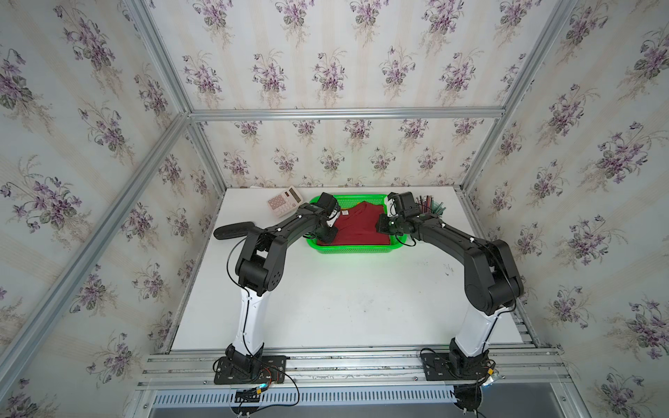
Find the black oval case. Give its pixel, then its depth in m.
(231, 230), 1.032 m
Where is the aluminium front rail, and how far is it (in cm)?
(525, 364), 77.2 cm
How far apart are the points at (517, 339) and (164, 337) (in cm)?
114.5
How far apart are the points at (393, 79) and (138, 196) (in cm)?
88.6
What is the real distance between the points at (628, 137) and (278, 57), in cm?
97.8
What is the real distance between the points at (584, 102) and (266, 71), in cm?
96.2
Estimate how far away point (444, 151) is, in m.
1.145
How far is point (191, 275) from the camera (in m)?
0.993
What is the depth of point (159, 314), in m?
0.831
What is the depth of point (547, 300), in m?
0.812
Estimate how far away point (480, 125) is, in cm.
103.4
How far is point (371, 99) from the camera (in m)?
0.961
